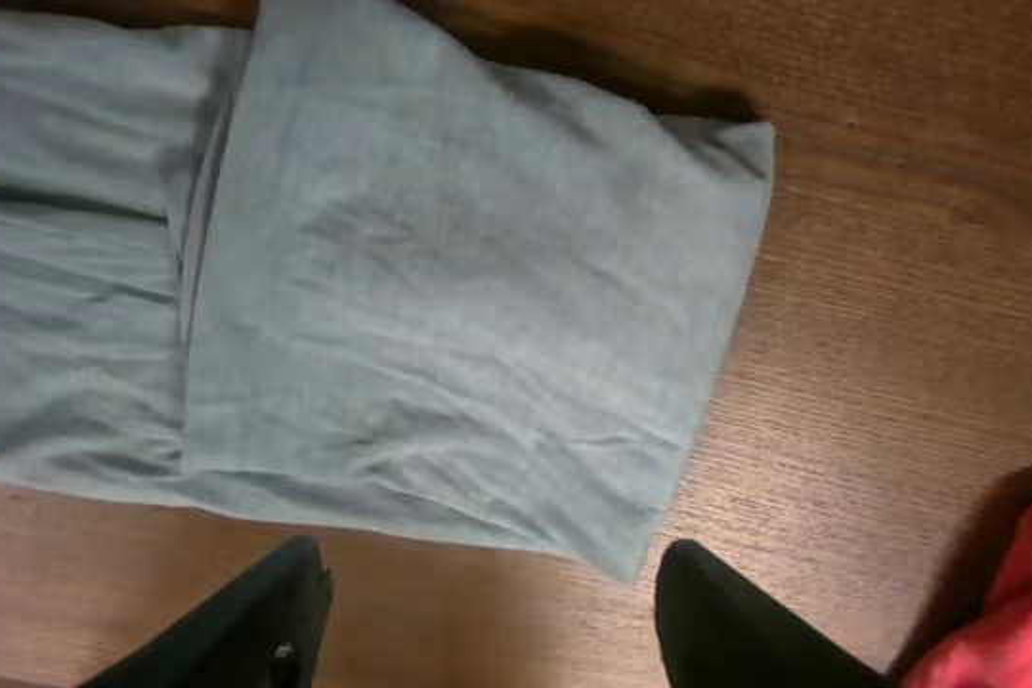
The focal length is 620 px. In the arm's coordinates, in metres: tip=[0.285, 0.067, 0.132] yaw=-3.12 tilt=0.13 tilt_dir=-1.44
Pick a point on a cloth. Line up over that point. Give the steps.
Cloth: at (314, 274)
Going straight down, the gripper lands at: (496, 337)
Gap right in the image ≈ -0.063 m
Gap up in the image ≈ 0.020 m
Image right, in the arm's axes = (cos(yaw), sin(yaw)) = (cos(-3.12), sin(-3.12)) = (-1.000, -0.022)
Image up, in the arm's axes = (-sin(yaw), cos(yaw)) = (0.022, -1.000)
Move = gap right × image right + gap up × image up = -0.063 × (-1.000, -0.022) + 0.020 × (0.022, -1.000) = (0.063, -0.019) m
Goal = tip + move = (0.285, 0.067) + (0.063, -0.019) = (0.348, 0.048) m
Distance to move = √(0.063² + (-0.019)²) = 0.066 m
Lined up already (within 0.02 m)? 0.066 ≥ 0.02, so no
